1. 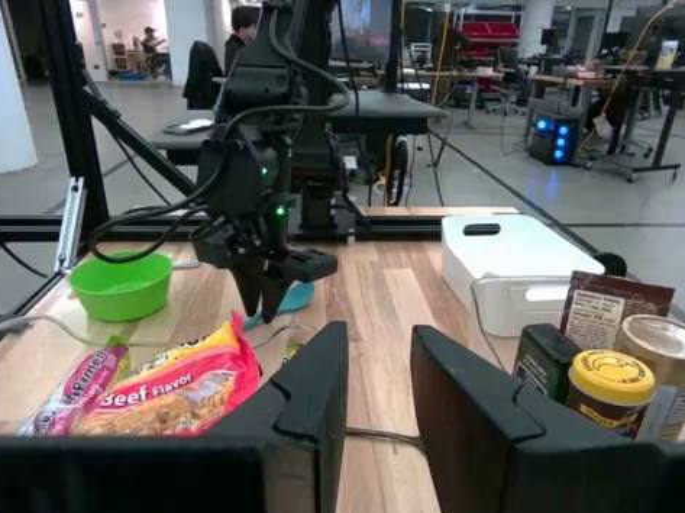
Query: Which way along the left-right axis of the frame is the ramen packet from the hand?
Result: left
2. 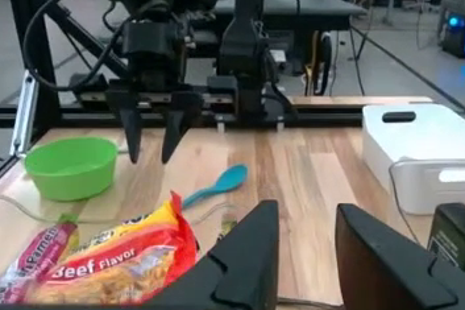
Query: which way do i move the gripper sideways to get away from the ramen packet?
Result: right
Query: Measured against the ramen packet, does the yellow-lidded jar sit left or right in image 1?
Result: right
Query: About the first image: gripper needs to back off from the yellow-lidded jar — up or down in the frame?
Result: up
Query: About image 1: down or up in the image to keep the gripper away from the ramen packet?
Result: up
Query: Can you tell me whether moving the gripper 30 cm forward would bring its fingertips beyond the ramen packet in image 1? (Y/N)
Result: Y
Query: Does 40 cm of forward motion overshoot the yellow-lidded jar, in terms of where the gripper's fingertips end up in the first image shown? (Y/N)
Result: Y
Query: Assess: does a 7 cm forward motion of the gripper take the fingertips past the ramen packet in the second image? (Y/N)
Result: N
